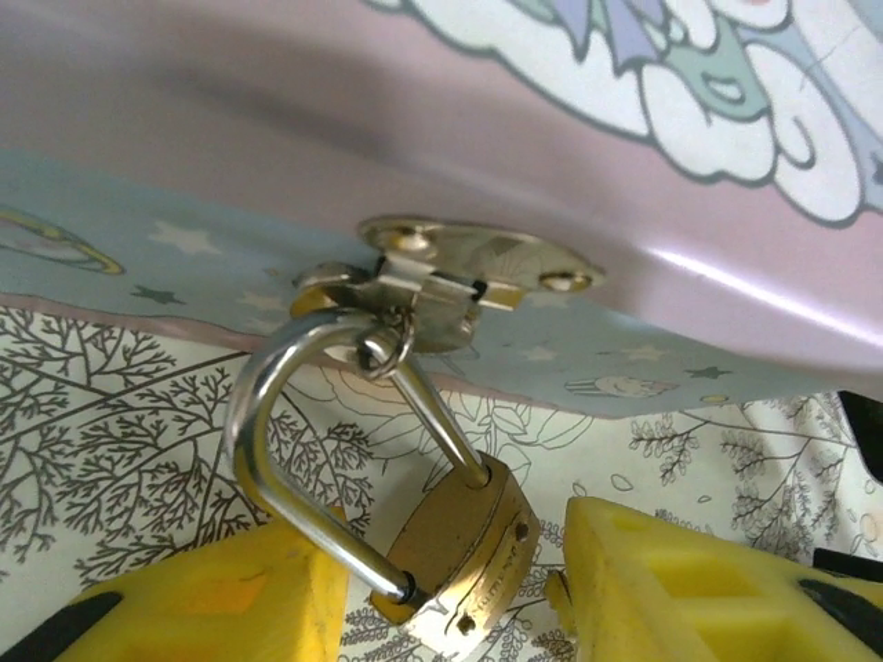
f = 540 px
Is the silver shackle sitting left or right of the fingertips?
left
how far is the silver shackle off the gripper line vertically in the hand cam
In cm, please.
up by 4.7 cm
Give the up/down error between the gripper's forward axis and the metal hasp at (439, 269), measured in the wrist camera view. In cm, please.
up by 5.4 cm
